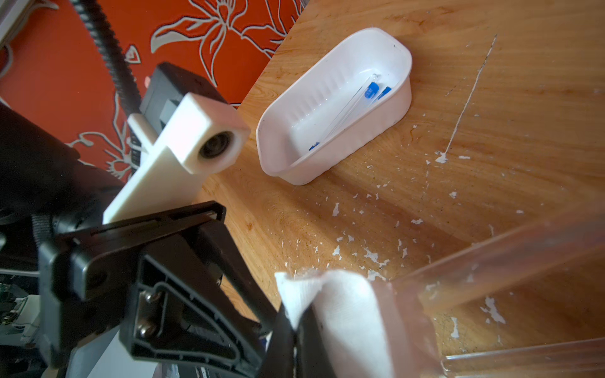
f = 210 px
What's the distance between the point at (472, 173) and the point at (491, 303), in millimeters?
116 mm
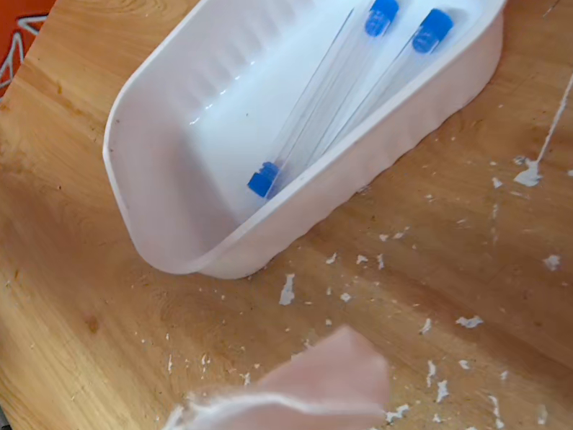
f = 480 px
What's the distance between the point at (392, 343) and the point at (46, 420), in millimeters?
284 mm
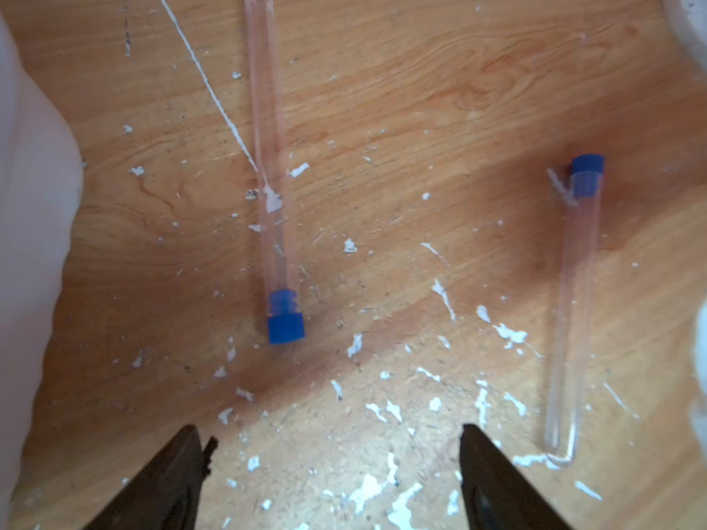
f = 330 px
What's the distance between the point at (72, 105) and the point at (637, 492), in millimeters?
343 mm
